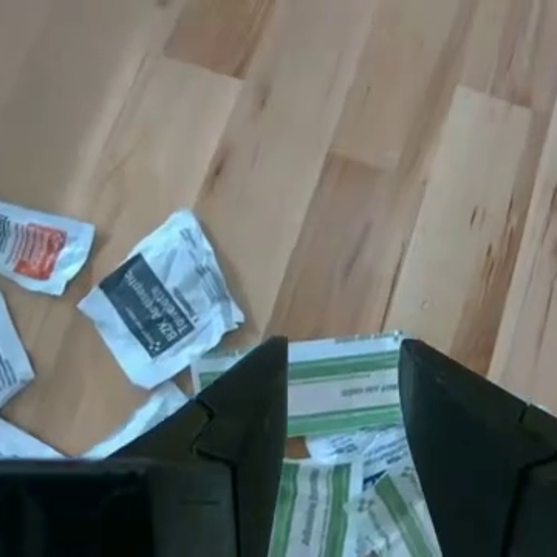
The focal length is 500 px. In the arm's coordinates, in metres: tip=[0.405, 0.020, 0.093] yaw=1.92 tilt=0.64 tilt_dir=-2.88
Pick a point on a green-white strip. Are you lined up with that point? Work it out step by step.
Green-white strip: at (339, 389)
Where the gripper would land if lowered vertically: (318, 397)
Offset right in the image ≈ 0.008 m
Offset up in the image ≈ 0.002 m
Image right, in the arm's axes = (cos(yaw), sin(yaw)) = (cos(1.92), sin(1.92)) = (-0.342, 0.940)
Image up, in the arm's axes = (-sin(yaw), cos(yaw)) = (-0.940, -0.342)
Move = offset right × image right + offset up × image up = 0.008 × (-0.342, 0.940) + 0.002 × (-0.940, -0.342) = (-0.005, 0.007) m
Goal = tip + move = (0.405, 0.020) + (-0.005, 0.007) = (0.400, 0.027) m
Length of the move = √((-0.005)² + 0.007²) = 0.009 m
Lined up (within 0.02 m)? 0.009 < 0.02, so yes
